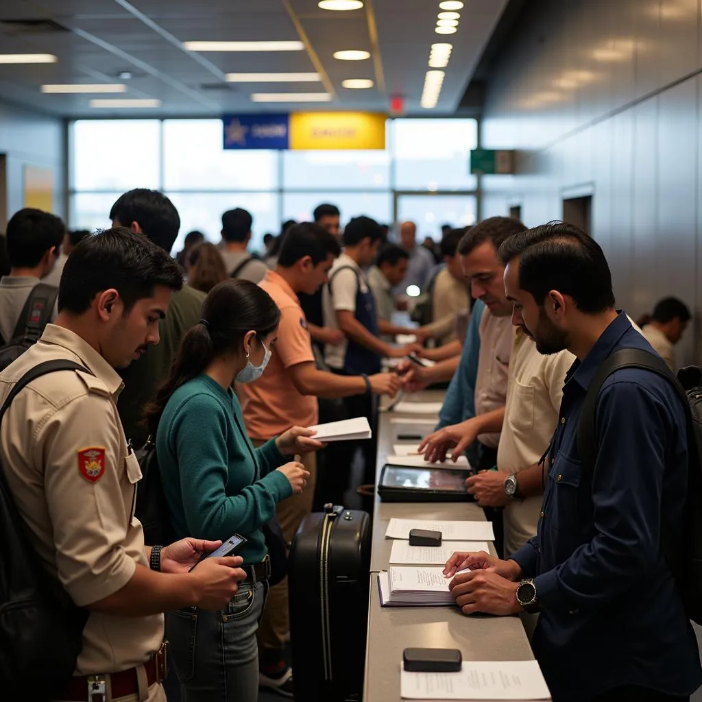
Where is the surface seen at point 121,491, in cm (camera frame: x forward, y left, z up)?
(167, 41, -25)

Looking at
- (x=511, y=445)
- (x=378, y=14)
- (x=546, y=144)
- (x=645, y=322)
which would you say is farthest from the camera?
(x=546, y=144)

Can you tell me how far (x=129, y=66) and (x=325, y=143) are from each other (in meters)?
4.72

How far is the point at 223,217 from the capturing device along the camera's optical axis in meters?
6.15

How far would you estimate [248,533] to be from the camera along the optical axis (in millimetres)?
2518

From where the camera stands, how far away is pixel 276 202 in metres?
17.0

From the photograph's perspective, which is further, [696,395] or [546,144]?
[546,144]

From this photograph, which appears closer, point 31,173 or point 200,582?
point 200,582

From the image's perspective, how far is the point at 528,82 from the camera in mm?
11508

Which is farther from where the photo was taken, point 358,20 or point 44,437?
point 358,20

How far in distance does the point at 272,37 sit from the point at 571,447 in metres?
7.92

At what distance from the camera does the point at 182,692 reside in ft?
8.34

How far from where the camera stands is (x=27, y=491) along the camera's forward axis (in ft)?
5.22

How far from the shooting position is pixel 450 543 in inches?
109

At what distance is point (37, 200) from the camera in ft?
51.4

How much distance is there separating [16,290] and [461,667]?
2569 mm

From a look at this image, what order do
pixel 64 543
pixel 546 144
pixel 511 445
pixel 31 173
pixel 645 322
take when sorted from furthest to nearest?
1. pixel 31 173
2. pixel 546 144
3. pixel 645 322
4. pixel 511 445
5. pixel 64 543

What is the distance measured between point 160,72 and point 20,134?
4.48 m

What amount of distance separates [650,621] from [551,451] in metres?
0.45

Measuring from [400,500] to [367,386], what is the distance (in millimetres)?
948

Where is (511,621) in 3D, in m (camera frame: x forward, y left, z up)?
(2.17, -0.37, -0.62)

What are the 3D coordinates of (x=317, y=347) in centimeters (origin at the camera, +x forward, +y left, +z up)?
(563, 20, 2)

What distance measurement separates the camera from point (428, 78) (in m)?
12.1
